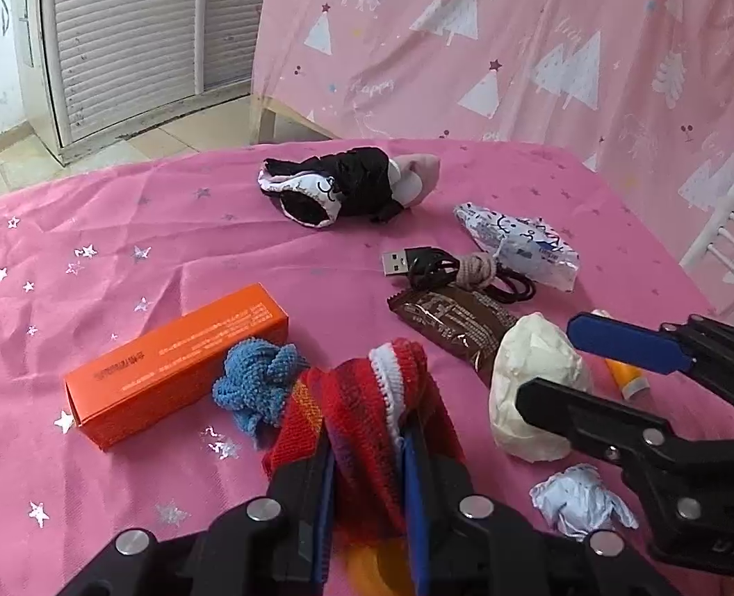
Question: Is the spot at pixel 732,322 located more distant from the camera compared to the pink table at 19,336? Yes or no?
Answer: Yes

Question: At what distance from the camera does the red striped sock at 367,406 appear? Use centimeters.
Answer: Looks like 10.4cm.

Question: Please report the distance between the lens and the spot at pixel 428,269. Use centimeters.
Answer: Its depth is about 20.8cm.

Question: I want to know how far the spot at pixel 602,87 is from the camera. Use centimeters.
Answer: Roughly 89.4cm from the viewpoint.

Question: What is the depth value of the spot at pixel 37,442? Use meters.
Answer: About 0.127m from the camera.

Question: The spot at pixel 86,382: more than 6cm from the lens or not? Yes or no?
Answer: Yes

